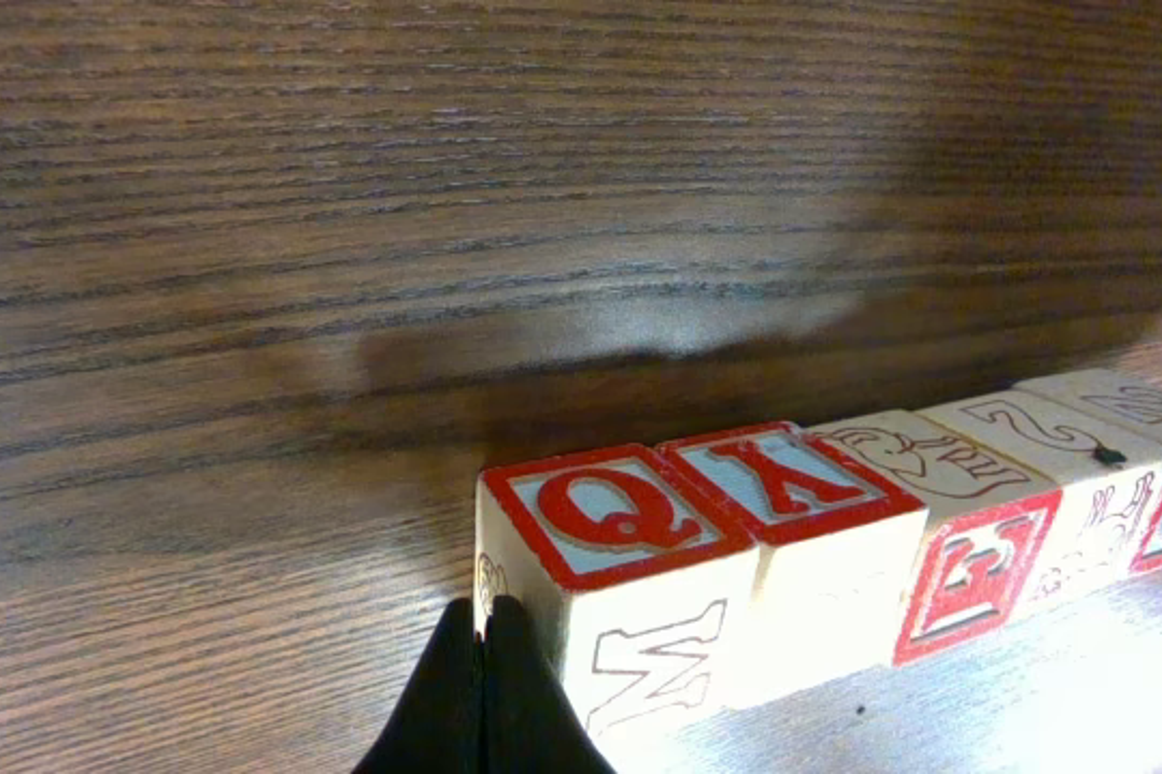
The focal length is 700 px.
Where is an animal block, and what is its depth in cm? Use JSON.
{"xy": [988, 497], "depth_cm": 10.9}
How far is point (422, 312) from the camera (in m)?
0.09
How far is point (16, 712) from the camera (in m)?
0.09
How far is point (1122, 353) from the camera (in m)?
0.17
